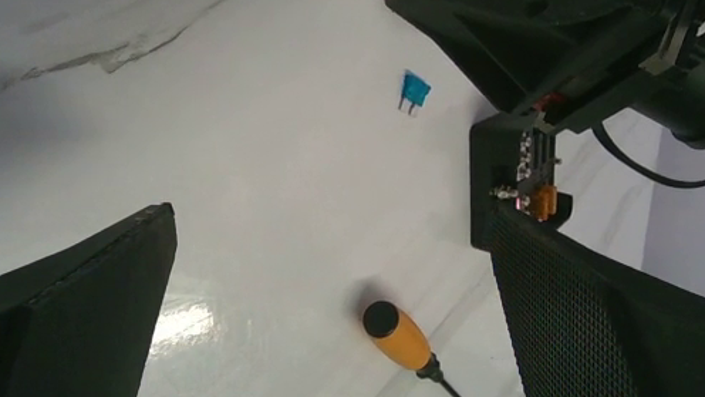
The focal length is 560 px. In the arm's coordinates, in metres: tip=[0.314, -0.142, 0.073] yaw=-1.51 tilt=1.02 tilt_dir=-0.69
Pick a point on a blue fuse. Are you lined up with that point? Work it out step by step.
Blue fuse: at (414, 90)
Going straight down, the gripper lands at: (171, 168)
Gap right in the image ≈ 0.140 m
Gap up in the image ≈ 0.017 m
Image right, in the arm's axes = (cos(yaw), sin(yaw)) = (cos(-1.51), sin(-1.51)) = (0.061, -0.998)
Image up, in the arm's axes = (-sin(yaw), cos(yaw)) = (0.998, 0.061)
Move = gap right · image right + gap up · image up = 0.140 · (0.061, -0.998) + 0.017 · (0.998, 0.061) = (0.026, -0.139) m
Target = tip + move = (0.314, -0.142) + (0.026, -0.139) = (0.340, -0.281) m
Distance to move = √(0.026² + (-0.139)²) = 0.141 m
Lined up (within 0.02 m)? 0.141 ≥ 0.02, so no
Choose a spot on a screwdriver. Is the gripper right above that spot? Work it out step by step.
Screwdriver: at (390, 326)
Going straight down, the gripper lands at: (171, 168)
Gap right in the image ≈ 0.099 m
Gap up in the image ≈ -0.093 m
Image right, in the arm's axes = (cos(yaw), sin(yaw)) = (cos(-1.51), sin(-1.51)) = (0.061, -0.998)
Image up, in the arm's axes = (-sin(yaw), cos(yaw)) = (0.998, 0.061)
Move = gap right · image right + gap up · image up = 0.099 · (0.061, -0.998) + (-0.093) · (0.998, 0.061) = (-0.087, -0.104) m
Target = tip + move = (0.314, -0.142) + (-0.087, -0.104) = (0.227, -0.246) m
Distance to move = √((-0.087)² + (-0.104)²) = 0.136 m
Lined up (within 0.02 m)? 0.136 ≥ 0.02, so no
